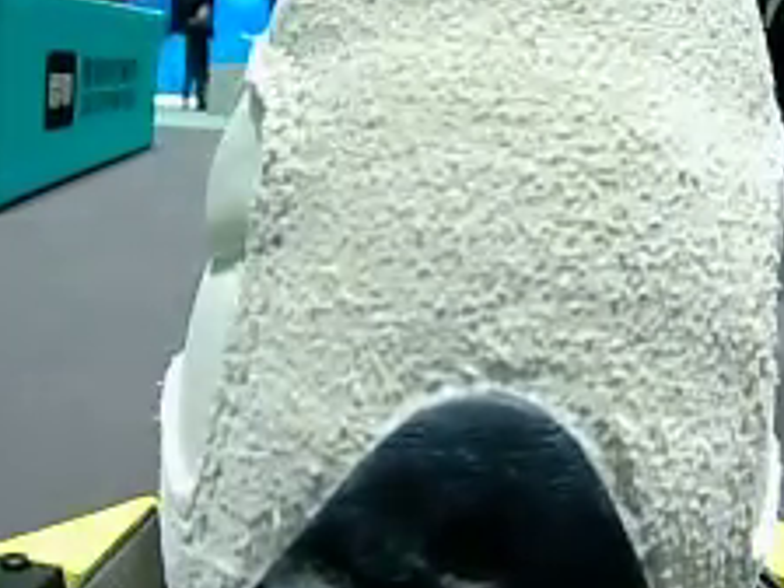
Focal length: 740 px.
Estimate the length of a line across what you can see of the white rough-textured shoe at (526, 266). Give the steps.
Actual span: about 5.6 cm
Opposite edges: (208, 232), (776, 293)
Span in pixels = sqrt((776 - 208)^2 + (293 - 232)^2) = 571 px
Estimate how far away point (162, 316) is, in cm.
26.9
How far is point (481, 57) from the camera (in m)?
0.07
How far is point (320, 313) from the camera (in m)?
0.06
